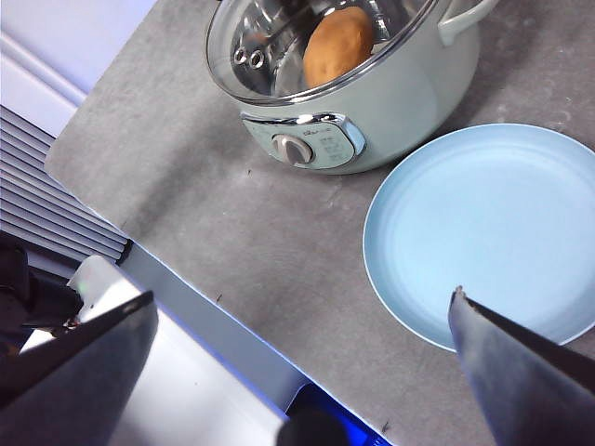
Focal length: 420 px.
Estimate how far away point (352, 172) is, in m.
0.42
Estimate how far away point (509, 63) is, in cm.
41.8
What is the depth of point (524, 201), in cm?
35.1
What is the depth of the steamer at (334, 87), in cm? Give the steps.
Physical size: about 22.6 cm
Opposite edges: (220, 87), (467, 87)
Size in the image = 467 - 220 = 247 px
Distance from the camera = focal length * physical size / size in the image = 420 * 22.6 / 247 = 38.4 cm
